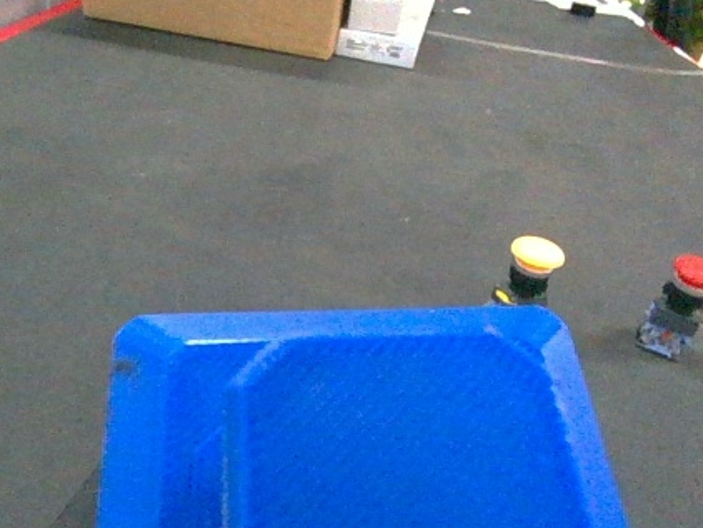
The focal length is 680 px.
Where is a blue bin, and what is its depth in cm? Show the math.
Pixel: (350, 495)
Edges: (102, 494), (617, 494)
Apparent size = 617 - 102 = 515 px
Real size ≈ 4.9 cm
Depth = focal length * real size / apparent size = 680 * 4.9 / 515 = 6.5 cm
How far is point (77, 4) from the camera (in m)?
1.317
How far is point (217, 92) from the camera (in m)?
0.986
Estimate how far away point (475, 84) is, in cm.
117.8
